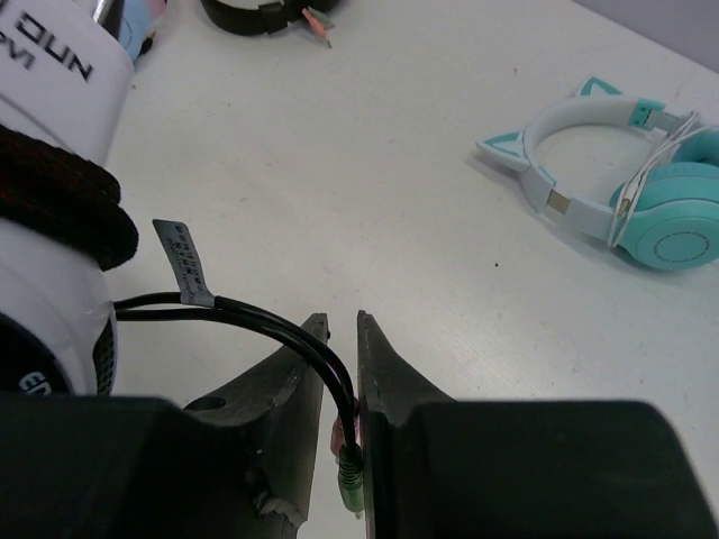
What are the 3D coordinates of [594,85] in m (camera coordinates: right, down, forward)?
(0.236, -0.191, 0.438)

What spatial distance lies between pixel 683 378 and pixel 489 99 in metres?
0.31

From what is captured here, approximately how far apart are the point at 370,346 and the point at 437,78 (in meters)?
0.44

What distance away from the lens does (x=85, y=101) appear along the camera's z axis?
0.259 ft

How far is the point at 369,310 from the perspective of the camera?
337 millimetres

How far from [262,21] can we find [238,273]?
0.31 metres

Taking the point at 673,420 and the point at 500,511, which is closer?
the point at 500,511

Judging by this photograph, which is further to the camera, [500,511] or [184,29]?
[184,29]

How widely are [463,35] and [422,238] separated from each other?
0.30 m

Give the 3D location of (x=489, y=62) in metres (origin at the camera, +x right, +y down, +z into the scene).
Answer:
(0.145, -0.239, 0.489)

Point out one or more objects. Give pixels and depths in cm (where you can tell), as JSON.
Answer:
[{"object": "white ear cup", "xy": [45, 226], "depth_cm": 6.8}, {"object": "small grey tag", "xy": [187, 264]}, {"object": "thin black cable", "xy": [272, 318]}]

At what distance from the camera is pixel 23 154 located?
6.5 cm

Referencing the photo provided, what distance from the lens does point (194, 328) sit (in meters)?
0.33

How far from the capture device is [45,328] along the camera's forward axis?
0.07 m

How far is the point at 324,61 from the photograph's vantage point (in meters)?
0.48

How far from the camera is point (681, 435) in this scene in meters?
0.30

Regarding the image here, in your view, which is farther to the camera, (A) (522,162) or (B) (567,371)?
(A) (522,162)

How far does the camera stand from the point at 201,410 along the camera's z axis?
7.2 centimetres
